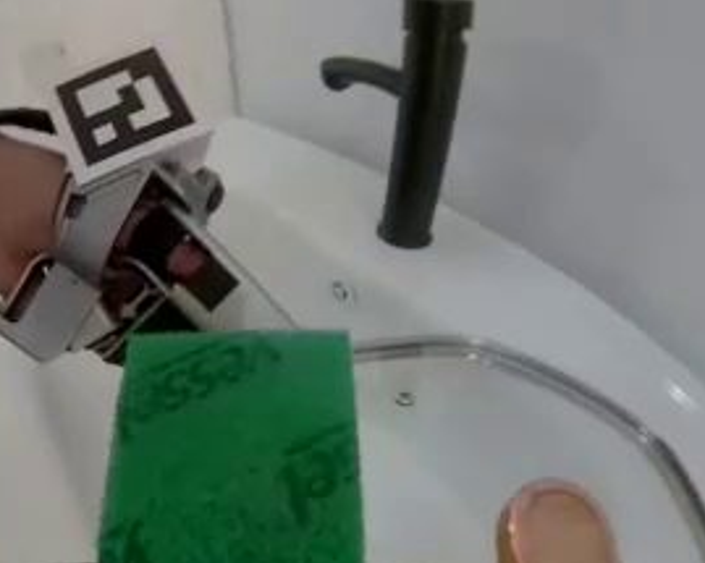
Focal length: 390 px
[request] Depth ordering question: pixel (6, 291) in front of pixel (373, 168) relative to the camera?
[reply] Yep.
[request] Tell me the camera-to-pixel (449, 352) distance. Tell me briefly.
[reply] I'd say 0.244 meters.
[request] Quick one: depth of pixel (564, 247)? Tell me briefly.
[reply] That's 0.321 meters.
